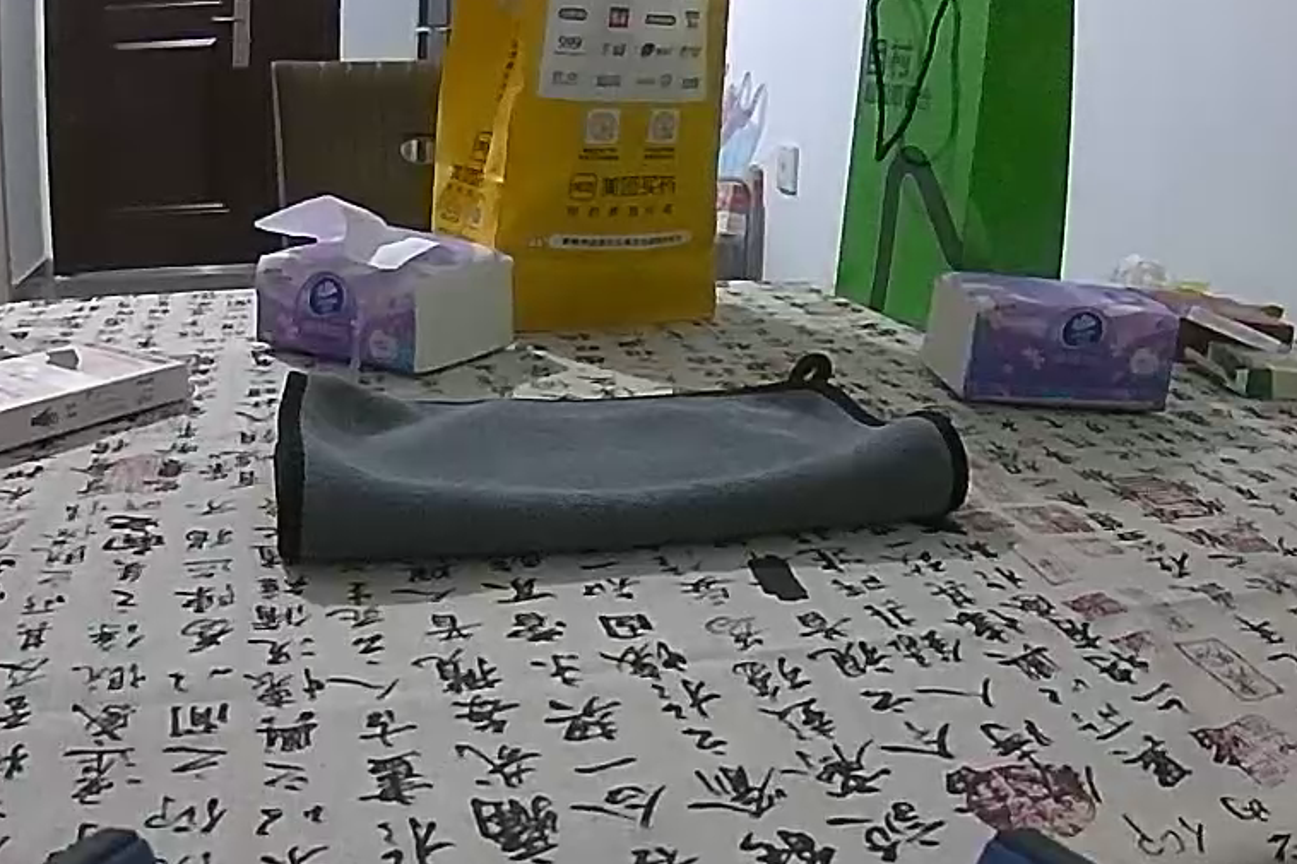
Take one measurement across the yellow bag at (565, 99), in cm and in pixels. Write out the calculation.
Actual size ≈ 19.2 cm
Endpoints: (440, 93), (719, 108)
Size in the image = √((719 − 440)² + (108 − 93)²) = 279 px
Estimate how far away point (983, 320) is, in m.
0.70
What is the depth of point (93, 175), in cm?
463.1
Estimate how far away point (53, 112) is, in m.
4.53
